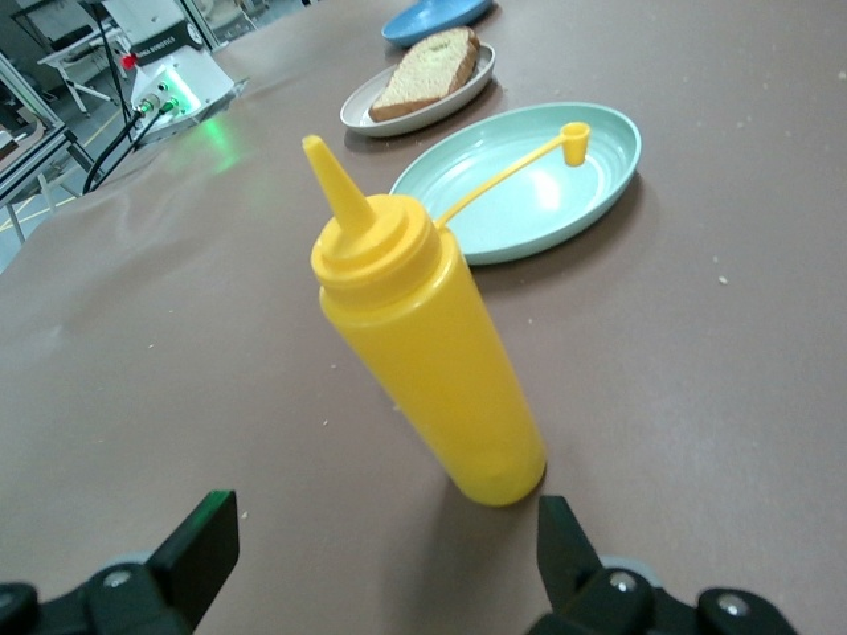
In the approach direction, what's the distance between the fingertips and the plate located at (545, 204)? 23.1 cm ahead.
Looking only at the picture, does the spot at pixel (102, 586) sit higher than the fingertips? No.
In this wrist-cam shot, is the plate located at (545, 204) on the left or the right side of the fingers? Easy: right.
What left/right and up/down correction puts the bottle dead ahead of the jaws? Translate 0.4 cm to the right and 6.8 cm up.
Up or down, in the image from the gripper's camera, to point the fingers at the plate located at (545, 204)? Camera frame says up.
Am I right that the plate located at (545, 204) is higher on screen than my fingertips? Yes.
